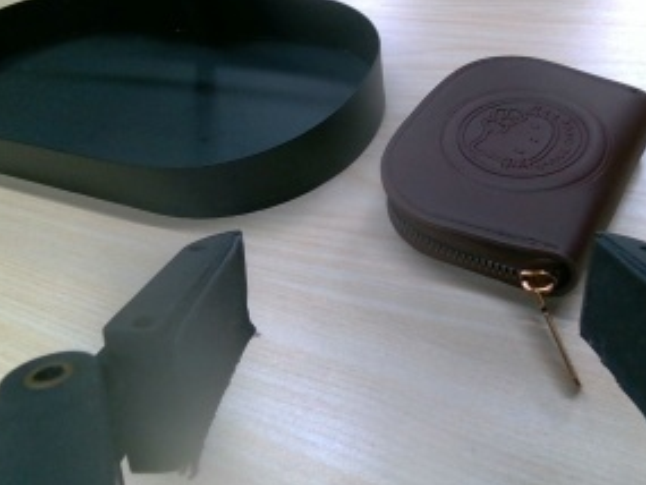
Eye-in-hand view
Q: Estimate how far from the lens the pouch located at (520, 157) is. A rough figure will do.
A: 17cm
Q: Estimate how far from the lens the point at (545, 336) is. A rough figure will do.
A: 15cm
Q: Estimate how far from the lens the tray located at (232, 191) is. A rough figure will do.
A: 21cm
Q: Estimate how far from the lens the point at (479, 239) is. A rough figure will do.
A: 16cm
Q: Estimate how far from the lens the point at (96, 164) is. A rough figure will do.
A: 22cm
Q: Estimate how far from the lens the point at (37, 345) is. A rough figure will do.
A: 19cm
